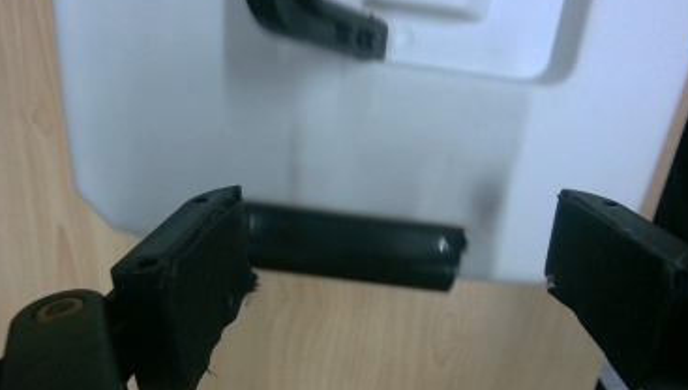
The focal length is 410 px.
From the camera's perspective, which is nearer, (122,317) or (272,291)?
(122,317)

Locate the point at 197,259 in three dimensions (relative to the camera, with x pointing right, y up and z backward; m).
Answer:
(-0.027, -0.012, -0.076)

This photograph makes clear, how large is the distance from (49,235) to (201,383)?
0.157 metres

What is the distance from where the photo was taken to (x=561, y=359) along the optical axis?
0.983 feet

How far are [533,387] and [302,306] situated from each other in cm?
19.0

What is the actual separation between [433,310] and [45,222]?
0.924 ft

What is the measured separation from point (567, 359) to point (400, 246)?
256 mm

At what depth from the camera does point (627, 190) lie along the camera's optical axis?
0.465 feet

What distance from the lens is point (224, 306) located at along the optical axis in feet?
0.285

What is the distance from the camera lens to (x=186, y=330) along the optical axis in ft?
0.236

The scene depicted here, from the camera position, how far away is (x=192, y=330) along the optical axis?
0.242 ft

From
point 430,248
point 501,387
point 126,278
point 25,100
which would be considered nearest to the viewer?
point 126,278

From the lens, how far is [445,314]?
29.5 cm

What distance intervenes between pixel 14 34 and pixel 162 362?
27.9 centimetres

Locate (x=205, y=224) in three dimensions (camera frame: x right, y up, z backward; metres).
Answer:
(-0.027, -0.006, -0.082)

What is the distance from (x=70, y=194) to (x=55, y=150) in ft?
0.098

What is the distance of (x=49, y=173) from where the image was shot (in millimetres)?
280

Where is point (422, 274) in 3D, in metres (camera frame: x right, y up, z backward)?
(0.024, -0.025, -0.125)

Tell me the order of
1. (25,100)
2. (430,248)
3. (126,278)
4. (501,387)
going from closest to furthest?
(126,278), (430,248), (25,100), (501,387)

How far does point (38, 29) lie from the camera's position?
253mm

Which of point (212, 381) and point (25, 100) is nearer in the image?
point (25, 100)

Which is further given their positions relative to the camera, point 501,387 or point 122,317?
point 501,387

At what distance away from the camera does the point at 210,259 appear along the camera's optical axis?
0.267ft
